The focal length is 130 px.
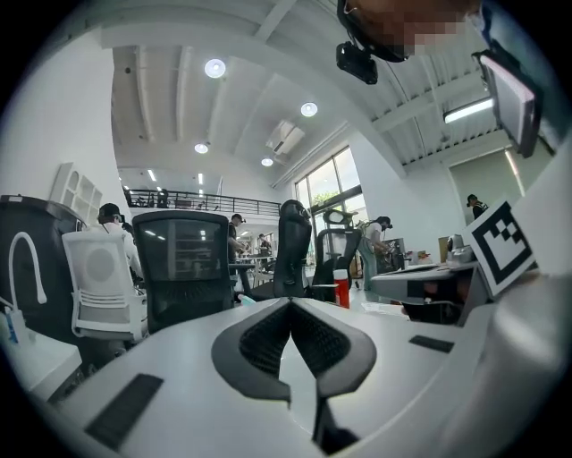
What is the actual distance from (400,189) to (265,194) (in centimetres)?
532.4

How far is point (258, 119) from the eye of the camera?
396.2 centimetres

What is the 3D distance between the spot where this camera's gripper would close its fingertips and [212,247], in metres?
0.611

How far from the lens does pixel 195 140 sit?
4.604 metres

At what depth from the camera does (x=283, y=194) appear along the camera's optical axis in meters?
6.469

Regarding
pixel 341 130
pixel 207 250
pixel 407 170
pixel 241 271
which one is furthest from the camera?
pixel 341 130

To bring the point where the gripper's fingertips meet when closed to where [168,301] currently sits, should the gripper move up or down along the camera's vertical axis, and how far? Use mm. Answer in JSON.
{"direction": "down", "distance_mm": 306}

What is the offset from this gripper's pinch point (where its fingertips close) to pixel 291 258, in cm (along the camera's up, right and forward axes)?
(-13.8, 2.2, 81.8)

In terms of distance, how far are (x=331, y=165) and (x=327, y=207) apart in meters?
1.580

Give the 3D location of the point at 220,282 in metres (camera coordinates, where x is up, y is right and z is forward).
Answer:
(-0.272, -0.354, 0.646)

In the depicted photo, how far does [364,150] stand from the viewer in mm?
3329

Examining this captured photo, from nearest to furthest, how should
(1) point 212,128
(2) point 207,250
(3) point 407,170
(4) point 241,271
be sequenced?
1. (2) point 207,250
2. (4) point 241,271
3. (3) point 407,170
4. (1) point 212,128

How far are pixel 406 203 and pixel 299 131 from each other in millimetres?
3981

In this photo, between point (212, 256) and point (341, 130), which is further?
point (341, 130)

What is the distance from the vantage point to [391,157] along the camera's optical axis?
202.5cm

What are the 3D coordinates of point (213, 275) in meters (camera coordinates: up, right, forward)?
(-0.228, -0.380, 0.625)

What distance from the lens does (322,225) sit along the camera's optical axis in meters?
5.105

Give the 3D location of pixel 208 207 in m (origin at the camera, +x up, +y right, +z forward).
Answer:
(0.929, -3.212, 5.029)

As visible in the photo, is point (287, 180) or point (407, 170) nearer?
point (407, 170)

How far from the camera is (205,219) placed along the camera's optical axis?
545 mm

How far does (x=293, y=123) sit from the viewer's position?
152.78 inches

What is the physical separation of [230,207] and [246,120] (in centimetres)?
348.1

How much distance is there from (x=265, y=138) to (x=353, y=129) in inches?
129.61

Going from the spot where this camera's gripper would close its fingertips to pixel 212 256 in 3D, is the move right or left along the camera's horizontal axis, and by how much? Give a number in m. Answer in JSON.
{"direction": "left", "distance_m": 0.375}

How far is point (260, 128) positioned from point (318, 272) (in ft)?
17.907

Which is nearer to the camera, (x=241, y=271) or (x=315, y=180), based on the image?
(x=241, y=271)

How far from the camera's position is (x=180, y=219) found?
500 mm
